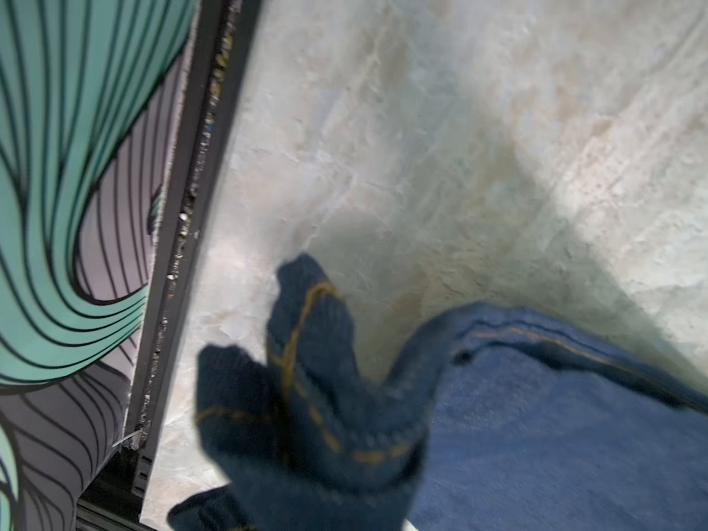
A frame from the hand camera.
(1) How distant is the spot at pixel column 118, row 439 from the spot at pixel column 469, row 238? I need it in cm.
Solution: About 39.6 cm, straight-line.
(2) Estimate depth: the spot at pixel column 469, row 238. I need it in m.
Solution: 0.133 m from the camera.
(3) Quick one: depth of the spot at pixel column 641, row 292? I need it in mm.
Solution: Depth: 135 mm.
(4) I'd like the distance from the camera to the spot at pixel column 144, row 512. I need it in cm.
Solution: It's about 27.2 cm away.
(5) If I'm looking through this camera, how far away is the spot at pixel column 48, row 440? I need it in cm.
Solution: Roughly 19.2 cm from the viewpoint.
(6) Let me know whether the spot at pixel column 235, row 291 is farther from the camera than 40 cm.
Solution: no
